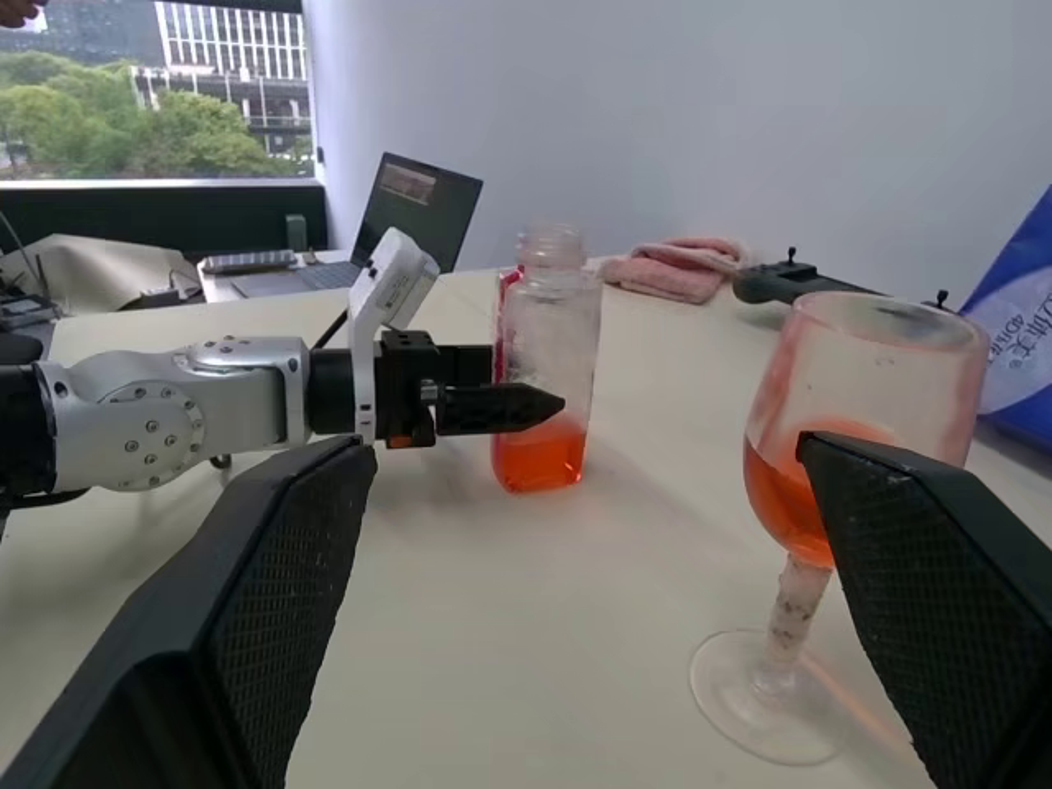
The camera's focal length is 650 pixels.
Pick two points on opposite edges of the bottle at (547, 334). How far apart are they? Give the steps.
Actual size ≈ 15.9 cm
Endpoints: (539, 488), (553, 226)
Apparent size = √((553 - 539)² + (488 - 226)²) = 262 px
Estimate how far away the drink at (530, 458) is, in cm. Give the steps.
Actual size ≈ 5.9 cm
Endpoints: (494, 468), (584, 445)
Apparent size = √((584 - 494)² + (468 - 445)²) = 93 px
Distance = focal length · actual size / apparent size = 650 · 5.9 / 93 = 41.2 cm
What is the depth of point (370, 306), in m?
0.343
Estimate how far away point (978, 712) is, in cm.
6.5
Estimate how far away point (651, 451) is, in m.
0.450
